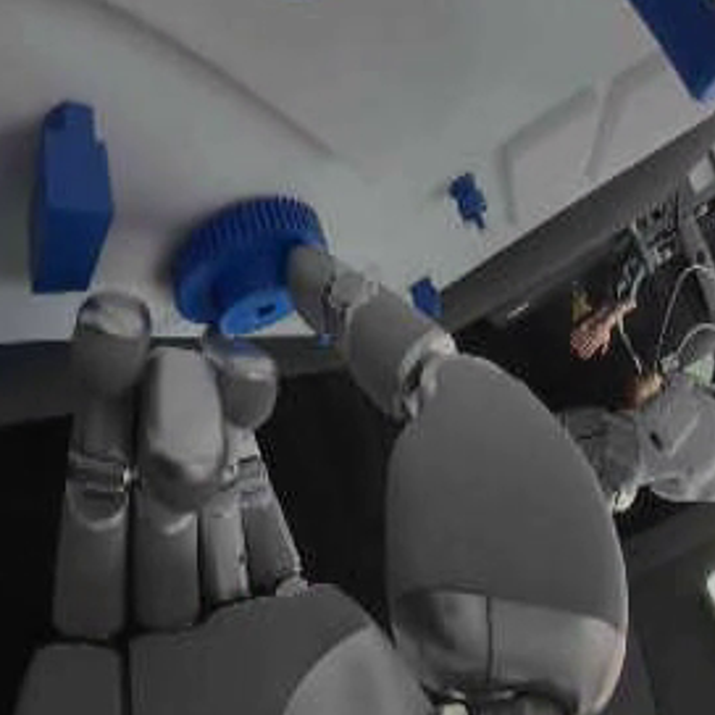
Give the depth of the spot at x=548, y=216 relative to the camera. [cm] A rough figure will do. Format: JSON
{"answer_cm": 28}

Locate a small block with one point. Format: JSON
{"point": [72, 195]}

